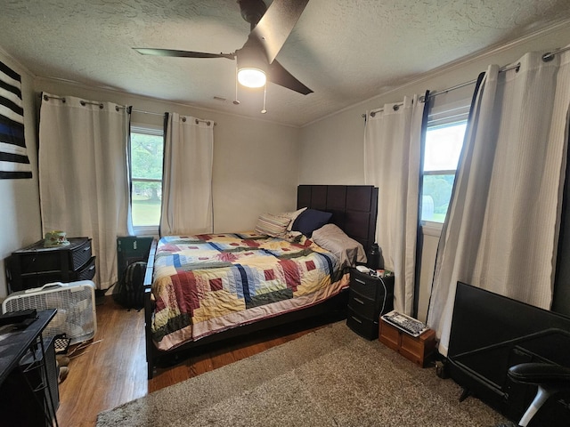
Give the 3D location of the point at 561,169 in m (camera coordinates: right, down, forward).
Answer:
(1.64, -0.26, 1.39)

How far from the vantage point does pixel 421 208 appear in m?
2.23

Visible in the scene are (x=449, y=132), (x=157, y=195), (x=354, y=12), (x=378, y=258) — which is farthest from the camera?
(x=157, y=195)

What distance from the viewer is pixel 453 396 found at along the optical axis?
5.23 ft

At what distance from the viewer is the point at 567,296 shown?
1.43 m

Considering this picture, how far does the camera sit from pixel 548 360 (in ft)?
4.14

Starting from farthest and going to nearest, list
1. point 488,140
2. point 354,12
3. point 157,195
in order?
1. point 157,195
2. point 488,140
3. point 354,12

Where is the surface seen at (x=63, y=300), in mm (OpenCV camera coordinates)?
(-1770, 695, 1874)

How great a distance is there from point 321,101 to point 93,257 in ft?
10.7

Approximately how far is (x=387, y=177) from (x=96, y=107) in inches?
132

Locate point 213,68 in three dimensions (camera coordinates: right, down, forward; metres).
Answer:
(-0.67, -1.35, 2.18)

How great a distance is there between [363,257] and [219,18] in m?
2.43

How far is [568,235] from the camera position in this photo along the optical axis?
1.43 meters

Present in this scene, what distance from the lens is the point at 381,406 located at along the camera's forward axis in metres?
1.49

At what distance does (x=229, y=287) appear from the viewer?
1906 mm

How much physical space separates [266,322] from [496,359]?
1612 mm

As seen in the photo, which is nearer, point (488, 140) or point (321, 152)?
point (488, 140)

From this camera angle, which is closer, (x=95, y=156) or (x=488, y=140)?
(x=488, y=140)

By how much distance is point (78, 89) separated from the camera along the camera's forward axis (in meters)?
2.65

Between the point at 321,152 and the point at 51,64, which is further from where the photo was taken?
the point at 321,152

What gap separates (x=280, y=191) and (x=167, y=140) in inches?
72.1

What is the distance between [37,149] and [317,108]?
3215 millimetres

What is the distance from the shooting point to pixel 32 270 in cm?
209
